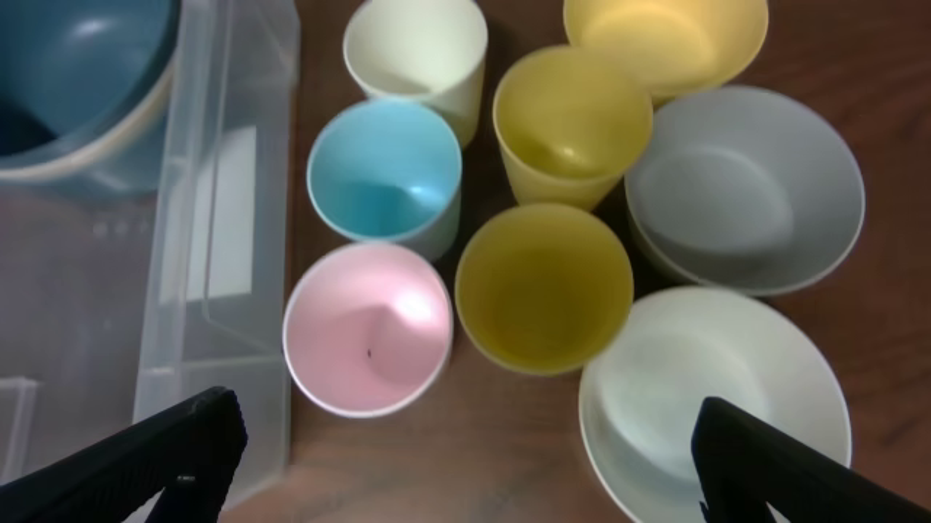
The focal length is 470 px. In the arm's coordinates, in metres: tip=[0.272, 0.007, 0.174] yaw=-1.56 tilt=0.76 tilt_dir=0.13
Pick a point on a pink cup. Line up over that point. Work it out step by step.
Pink cup: pixel (367, 336)
Where the gripper would land: (498, 423)
Gap right in the image ≈ -0.078 m
Gap up in the image ≈ 0.049 m
Image right, in the arm's axes = (cos(yaw), sin(yaw)) = (cos(-1.56), sin(-1.56)) = (0.011, -1.000)
Image up, in the arm's axes = (-sin(yaw), cos(yaw)) = (1.000, 0.011)
Move = gap right · image right + gap up · image up = -0.078 · (0.011, -1.000) + 0.049 · (1.000, 0.011) = (0.048, 0.079) m
Target = tip + move = (0.272, 0.007) + (0.048, 0.079) = (0.320, 0.086) m
Distance to move = √(0.048² + 0.079²) = 0.092 m
Lined up before the move (within 0.02 m)? 0.092 ≥ 0.02, so no
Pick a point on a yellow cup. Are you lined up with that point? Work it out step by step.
Yellow cup: pixel (544, 276)
Where the gripper would land: (498, 423)
Gap right in the image ≈ 0.029 m
Gap up in the image ≈ 0.081 m
Image right, in the arm's axes = (cos(yaw), sin(yaw)) = (cos(-1.56), sin(-1.56)) = (0.011, -1.000)
Image up, in the arm's axes = (-sin(yaw), cos(yaw)) = (1.000, 0.011)
Move = gap right · image right + gap up · image up = 0.029 · (0.011, -1.000) + 0.081 · (1.000, 0.011) = (0.081, -0.028) m
Target = tip + move = (0.272, 0.007) + (0.081, -0.028) = (0.353, -0.021) m
Distance to move = √(0.081² + (-0.028)²) = 0.086 m
Lined up (within 0.02 m)? 0.086 ≥ 0.02, so no
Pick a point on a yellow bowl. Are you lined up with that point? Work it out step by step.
Yellow bowl: pixel (684, 42)
Where the gripper would land: (498, 423)
Gap right in the image ≈ 0.134 m
Gap up in the image ≈ 0.253 m
Image right, in the arm's axes = (cos(yaw), sin(yaw)) = (cos(-1.56), sin(-1.56)) = (0.011, -1.000)
Image up, in the arm's axes = (-sin(yaw), cos(yaw)) = (1.000, 0.011)
Move = gap right · image right + gap up · image up = 0.134 · (0.011, -1.000) + 0.253 · (1.000, 0.011) = (0.254, -0.131) m
Target = tip + move = (0.272, 0.007) + (0.254, -0.131) = (0.526, -0.124) m
Distance to move = √(0.254² + (-0.131)²) = 0.286 m
Lined up (within 0.02 m)? 0.286 ≥ 0.02, so no
